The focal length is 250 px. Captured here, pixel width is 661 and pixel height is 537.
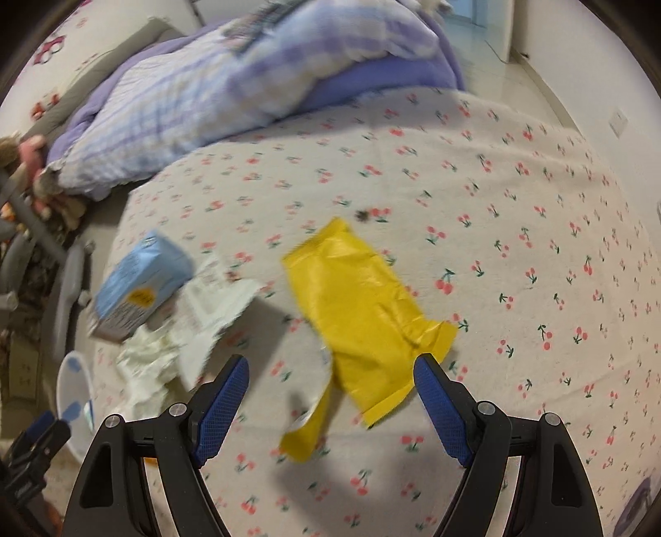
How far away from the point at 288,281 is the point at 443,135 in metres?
0.201

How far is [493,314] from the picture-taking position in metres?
0.145

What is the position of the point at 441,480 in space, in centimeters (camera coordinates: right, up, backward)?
(6.8, -11.8, -11.5)

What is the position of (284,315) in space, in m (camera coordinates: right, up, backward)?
(-0.033, -0.017, -0.172)

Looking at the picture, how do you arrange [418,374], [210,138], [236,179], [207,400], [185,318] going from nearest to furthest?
[207,400] < [418,374] < [185,318] < [236,179] < [210,138]

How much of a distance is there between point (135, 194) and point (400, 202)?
1.306 ft

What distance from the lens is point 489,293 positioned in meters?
0.150

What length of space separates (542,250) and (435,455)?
0.562 feet

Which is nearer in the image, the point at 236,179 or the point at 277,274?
the point at 277,274

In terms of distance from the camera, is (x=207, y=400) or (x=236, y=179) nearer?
(x=207, y=400)

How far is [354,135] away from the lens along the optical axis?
8.41 inches

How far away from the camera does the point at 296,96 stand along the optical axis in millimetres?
208

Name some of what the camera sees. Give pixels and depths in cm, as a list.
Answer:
- yellow wrapper [364, 313]: 14.7 cm

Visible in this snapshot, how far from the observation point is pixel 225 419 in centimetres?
8.1

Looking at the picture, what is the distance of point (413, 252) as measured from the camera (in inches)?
6.62

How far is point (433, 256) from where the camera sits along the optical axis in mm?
165

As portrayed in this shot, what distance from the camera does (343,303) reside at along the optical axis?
0.492 feet

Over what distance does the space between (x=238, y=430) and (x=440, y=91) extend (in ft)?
1.168
